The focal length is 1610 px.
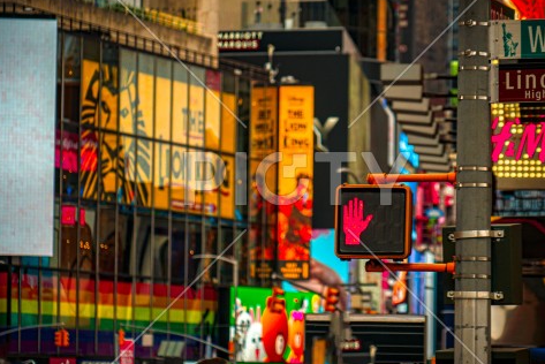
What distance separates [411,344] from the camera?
32154mm

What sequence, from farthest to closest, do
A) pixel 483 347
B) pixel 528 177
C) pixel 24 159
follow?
pixel 24 159, pixel 528 177, pixel 483 347

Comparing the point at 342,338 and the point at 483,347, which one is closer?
the point at 483,347

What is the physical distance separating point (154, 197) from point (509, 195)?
4175 cm

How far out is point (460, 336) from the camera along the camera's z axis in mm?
12629

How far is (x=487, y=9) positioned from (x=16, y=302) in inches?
2151

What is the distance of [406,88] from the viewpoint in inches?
1302

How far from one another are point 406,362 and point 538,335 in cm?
429

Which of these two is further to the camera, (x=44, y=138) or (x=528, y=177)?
(x=44, y=138)

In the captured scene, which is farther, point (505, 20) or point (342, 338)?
point (342, 338)

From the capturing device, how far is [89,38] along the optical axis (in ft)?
232

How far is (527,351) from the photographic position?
1281 centimetres

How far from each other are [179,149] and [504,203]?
1604 inches

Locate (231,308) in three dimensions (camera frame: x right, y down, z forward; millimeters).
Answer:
(-2054, 6248, 79802)

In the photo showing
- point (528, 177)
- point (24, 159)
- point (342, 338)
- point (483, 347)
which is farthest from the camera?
point (24, 159)

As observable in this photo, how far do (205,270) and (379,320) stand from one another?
46228mm

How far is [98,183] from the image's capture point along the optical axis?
70.9 m

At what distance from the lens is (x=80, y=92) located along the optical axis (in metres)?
69.7

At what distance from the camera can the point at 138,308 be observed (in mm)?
73613

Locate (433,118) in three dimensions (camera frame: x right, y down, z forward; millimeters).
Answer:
(4113, -1631, 41001)

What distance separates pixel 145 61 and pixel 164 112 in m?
2.85

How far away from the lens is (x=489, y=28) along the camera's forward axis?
1299 cm

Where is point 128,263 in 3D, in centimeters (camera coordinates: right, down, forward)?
(-654, 369, 7330)
